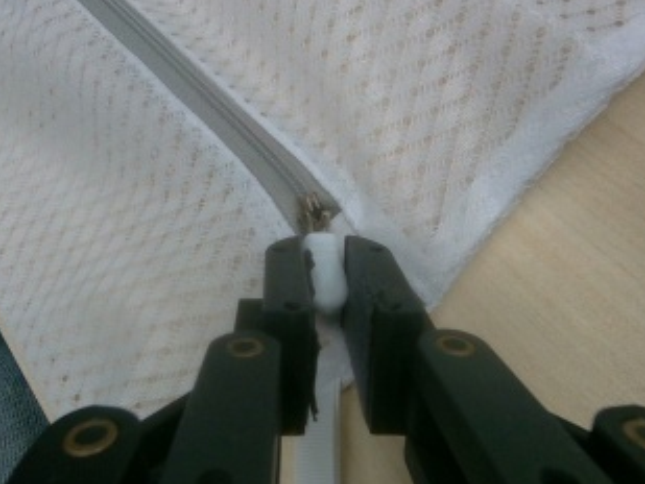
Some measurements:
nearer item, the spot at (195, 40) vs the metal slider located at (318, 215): metal slider located at (318, 215)
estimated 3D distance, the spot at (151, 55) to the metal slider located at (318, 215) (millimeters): 92
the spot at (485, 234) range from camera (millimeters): 129
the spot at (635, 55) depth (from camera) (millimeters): 125
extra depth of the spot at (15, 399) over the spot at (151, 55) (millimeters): 27
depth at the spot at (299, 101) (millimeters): 143
